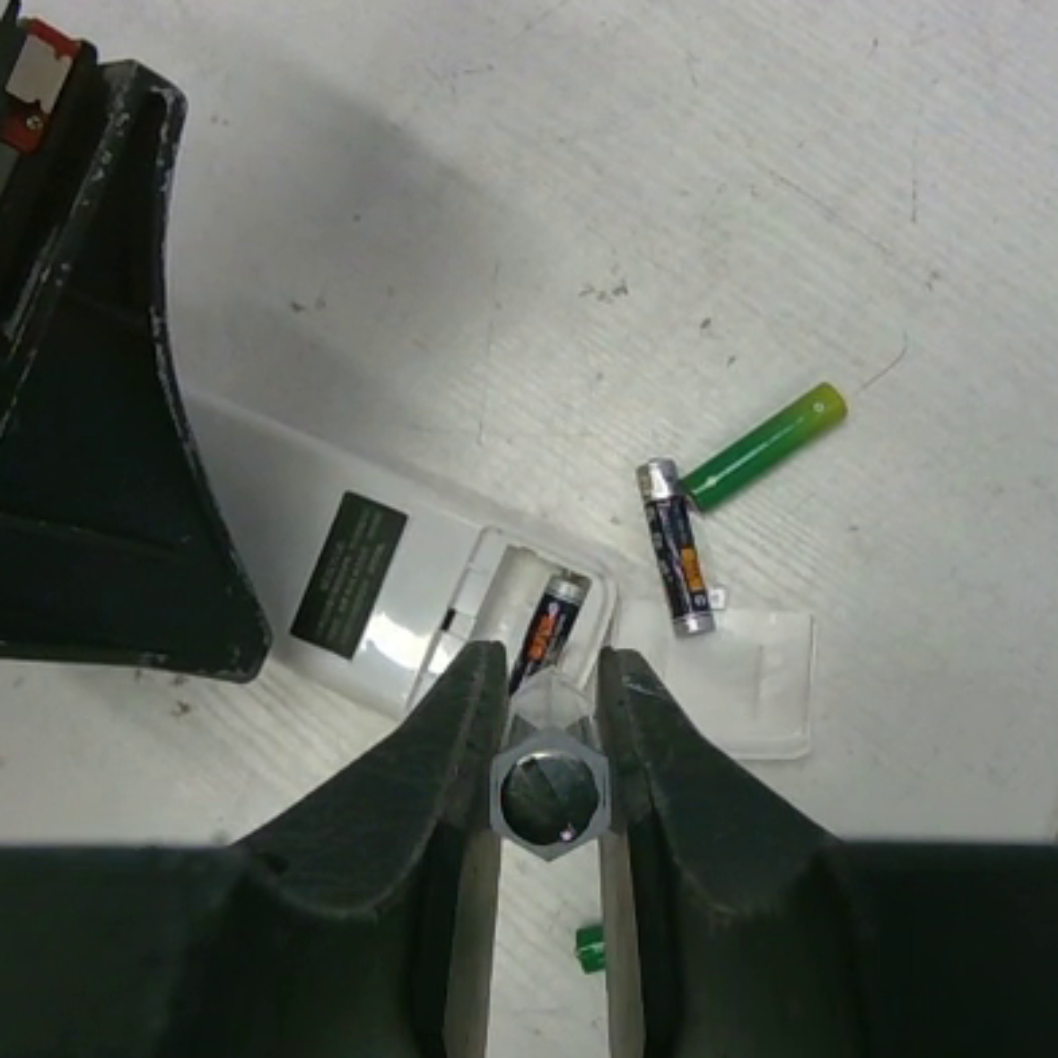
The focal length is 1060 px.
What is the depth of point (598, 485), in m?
0.264
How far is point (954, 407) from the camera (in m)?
0.257
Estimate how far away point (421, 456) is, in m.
0.271
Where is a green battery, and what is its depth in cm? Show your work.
Position in the image: (771, 442)
Endpoints: (691, 497), (839, 396)
Size in the image = sqrt((839 - 691)**2 + (497 - 396)**2) = 179 px
Actual size ~ 4.3 cm
Depth = focal length * actual size / size in the image = 1060 * 4.3 / 179 = 25.5 cm
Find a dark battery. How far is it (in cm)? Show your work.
Position in the image: (658, 477)
Endpoints: (655, 462), (695, 632)
Size in the image = sqrt((695 - 655)**2 + (632 - 462)**2) = 175 px
Actual size ~ 4.2 cm
Depth = focal length * actual size / size in the image = 1060 * 4.2 / 175 = 25.4 cm
